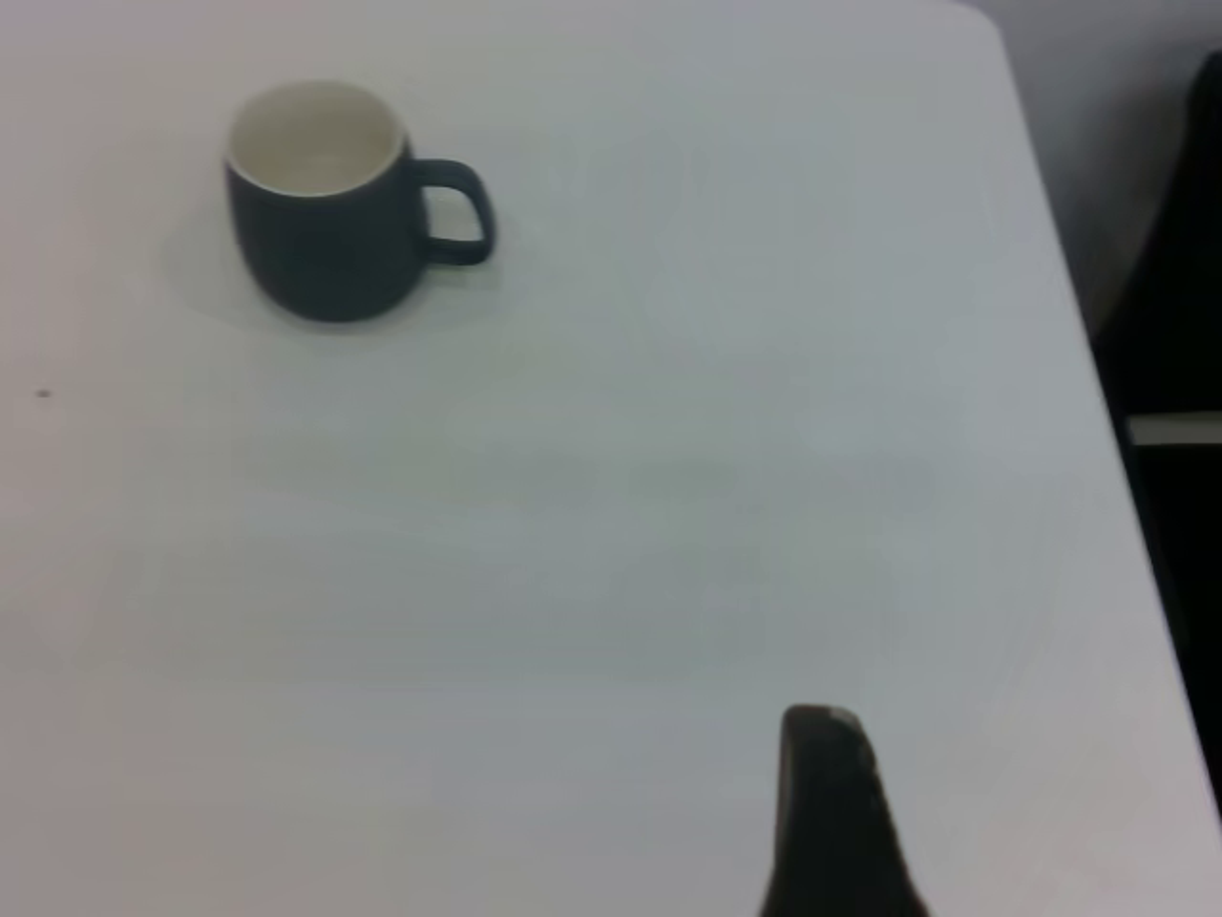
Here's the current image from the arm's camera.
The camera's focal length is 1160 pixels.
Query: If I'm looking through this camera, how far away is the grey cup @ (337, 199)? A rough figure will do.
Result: 52 cm
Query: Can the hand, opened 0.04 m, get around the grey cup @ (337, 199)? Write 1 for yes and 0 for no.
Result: 0
